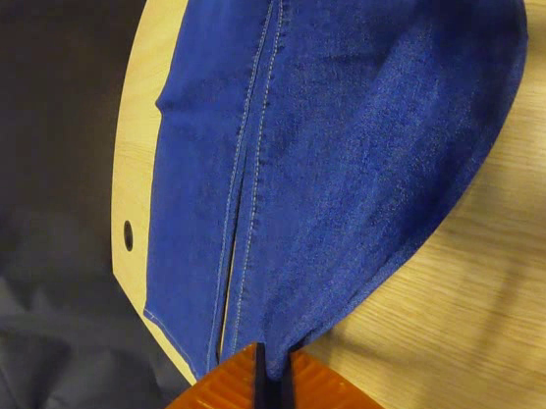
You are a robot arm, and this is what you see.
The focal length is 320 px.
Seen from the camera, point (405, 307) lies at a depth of 12.1 centimeters.
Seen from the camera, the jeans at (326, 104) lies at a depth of 14.8 centimeters.
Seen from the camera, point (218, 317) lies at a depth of 23.9 centimeters.
